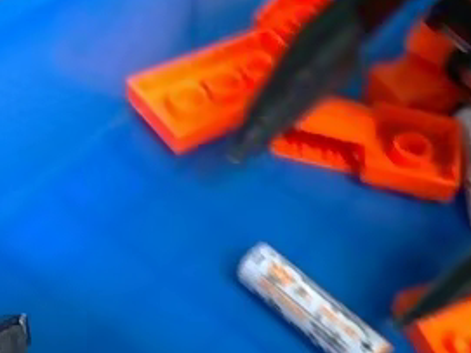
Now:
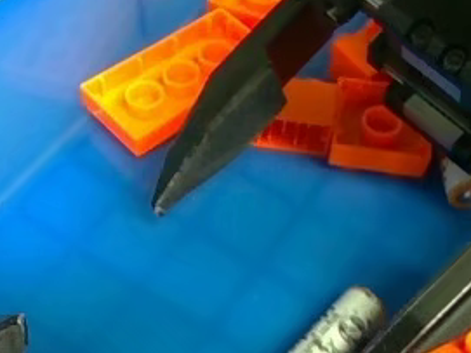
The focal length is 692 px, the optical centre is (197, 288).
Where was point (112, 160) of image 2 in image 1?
[149, 157]
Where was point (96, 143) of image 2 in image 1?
[136, 139]
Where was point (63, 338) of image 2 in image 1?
[89, 315]
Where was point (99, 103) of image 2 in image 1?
[145, 99]
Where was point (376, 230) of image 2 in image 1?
[399, 246]
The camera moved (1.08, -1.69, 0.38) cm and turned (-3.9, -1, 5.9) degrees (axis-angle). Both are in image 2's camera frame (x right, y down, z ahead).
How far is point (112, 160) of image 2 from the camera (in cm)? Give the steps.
Match in image 1: (149, 157)
Lens distortion: small
Corrected for the turn = (149, 157) rotated by (3.9, 1, -5.9) degrees = (145, 113)
Parallax in y = 113 - 160 = -47 px
Pixels from centre = 113 - 288 = -175 px
Depth = (focal length * move down - pixels from centre * move ahead) / parallax = (692 * (-1.69) - (-175) * 0.38) / (-47) = (-1169.48 - (-66.5)) / (-47) = -1102.98 / (-47) = 23.5 cm
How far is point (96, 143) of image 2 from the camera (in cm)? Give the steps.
Match in image 1: (136, 139)
Lens distortion: small
Corrected for the turn = (136, 139) rotated by (3.9, 1, -5.9) degrees = (130, 96)
Parallax in y = 96 - 143 = -47 px
Pixels from centre = 96 - 288 = -192 px
Depth = (focal length * move down - pixels from centre * move ahead) / parallax = (692 * (-1.69) - (-192) * 0.38) / (-47) = (-1169.48 - (-72.96)) / (-47) = -1096.52 / (-47) = 23.3 cm
